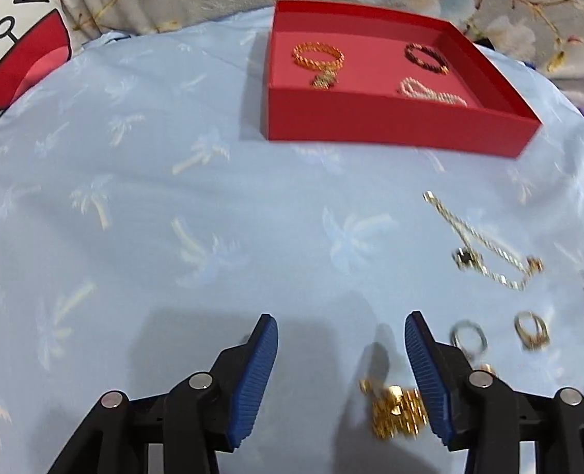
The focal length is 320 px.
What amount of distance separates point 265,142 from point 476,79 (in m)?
0.268

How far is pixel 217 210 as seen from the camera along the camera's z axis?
183 mm

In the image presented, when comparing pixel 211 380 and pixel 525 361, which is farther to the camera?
pixel 525 361

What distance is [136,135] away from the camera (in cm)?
23.3

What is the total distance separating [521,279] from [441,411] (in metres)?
0.141

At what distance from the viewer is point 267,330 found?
0.107 metres

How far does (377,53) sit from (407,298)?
319mm

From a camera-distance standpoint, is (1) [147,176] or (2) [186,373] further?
(1) [147,176]

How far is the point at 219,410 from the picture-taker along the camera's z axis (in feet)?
0.232

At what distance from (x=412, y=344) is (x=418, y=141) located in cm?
18.3

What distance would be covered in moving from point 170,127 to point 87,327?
174 millimetres

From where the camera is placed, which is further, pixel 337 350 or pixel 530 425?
pixel 337 350

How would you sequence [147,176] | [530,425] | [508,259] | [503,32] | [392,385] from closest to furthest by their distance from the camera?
[530,425]
[392,385]
[508,259]
[147,176]
[503,32]

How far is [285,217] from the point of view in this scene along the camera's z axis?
182mm

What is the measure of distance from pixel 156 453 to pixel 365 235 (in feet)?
0.507

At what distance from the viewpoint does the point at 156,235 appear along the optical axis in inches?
6.63

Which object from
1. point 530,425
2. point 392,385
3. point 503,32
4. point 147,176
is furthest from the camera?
point 503,32

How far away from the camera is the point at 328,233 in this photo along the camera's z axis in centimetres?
17.6

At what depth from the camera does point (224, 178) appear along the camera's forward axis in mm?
202

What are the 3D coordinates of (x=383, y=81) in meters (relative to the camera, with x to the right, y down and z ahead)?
(0.092, -0.165, 0.296)

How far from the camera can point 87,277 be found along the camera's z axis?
0.147 metres

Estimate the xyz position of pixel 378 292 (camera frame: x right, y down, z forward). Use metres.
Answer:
(0.043, 0.028, 0.152)

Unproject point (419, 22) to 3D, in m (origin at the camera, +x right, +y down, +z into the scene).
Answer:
(0.162, -0.298, 0.337)
